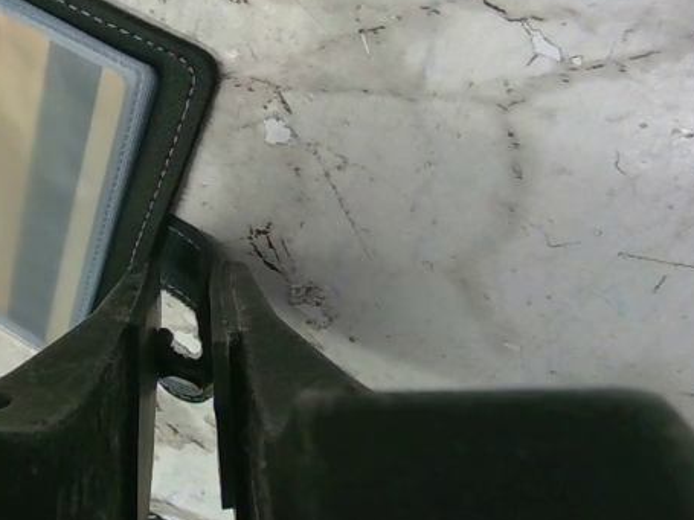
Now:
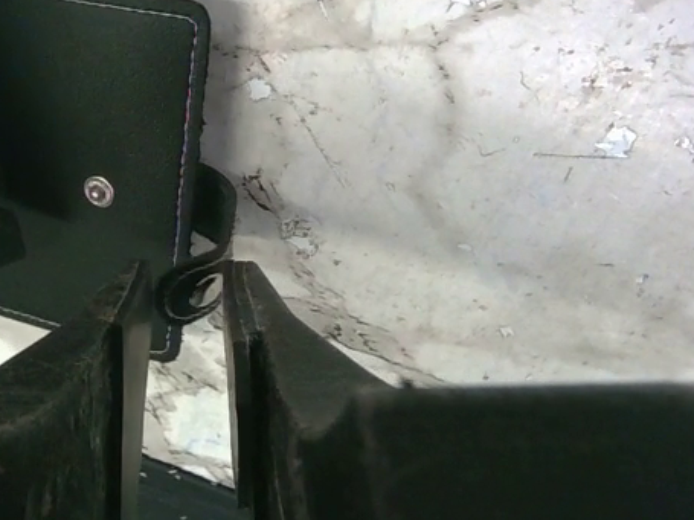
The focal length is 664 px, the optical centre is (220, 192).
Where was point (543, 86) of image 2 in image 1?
[644, 173]
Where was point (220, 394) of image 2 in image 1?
[207, 452]
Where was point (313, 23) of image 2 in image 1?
[351, 60]
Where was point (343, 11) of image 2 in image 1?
[391, 50]
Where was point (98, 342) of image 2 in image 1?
on the gripper
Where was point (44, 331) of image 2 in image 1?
on the gripper
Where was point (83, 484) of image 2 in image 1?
on the gripper
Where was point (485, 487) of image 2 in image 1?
on the gripper
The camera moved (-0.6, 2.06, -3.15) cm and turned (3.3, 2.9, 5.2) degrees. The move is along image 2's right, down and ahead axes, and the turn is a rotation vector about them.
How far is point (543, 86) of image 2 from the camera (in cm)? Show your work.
Match in image 1: (644, 173)
Lens distortion: small
With the camera's turn undone = (644, 173) rotated by (-3.3, -2.9, -5.2) degrees = (596, 176)
Shift in y = 176 - 86 = 90 px
Pixels from centre = 176 - 192 = -16 px
Depth = (focal length * move down - pixels from centre * move ahead) / shift = (664 * 2.06 - (-16) * (-3.15)) / 90 = (1367.84 - 50.4) / 90 = 1317.44 / 90 = 14.6 cm
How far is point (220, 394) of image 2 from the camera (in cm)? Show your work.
Match in image 1: (207, 452)
Lens distortion: small
With the camera's turn undone = (207, 452) rotated by (-3.3, -2.9, -5.2) degrees = (199, 499)
Shift in y = 499 - 394 = 105 px
Pixels from centre = 499 - 192 = 307 px
Depth = (focal length * move down - pixels from centre * move ahead) / shift = (664 * 2.06 - 307 * (-3.15)) / 105 = (1367.84 - (-967.05)) / 105 = 2334.89 / 105 = 22.2 cm
